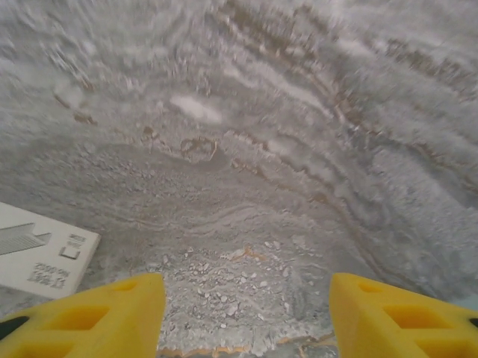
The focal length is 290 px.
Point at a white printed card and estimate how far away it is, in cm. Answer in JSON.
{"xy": [37, 257], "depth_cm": 12.2}
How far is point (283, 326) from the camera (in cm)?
16.6
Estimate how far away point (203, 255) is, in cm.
16.1
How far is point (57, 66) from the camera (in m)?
0.161
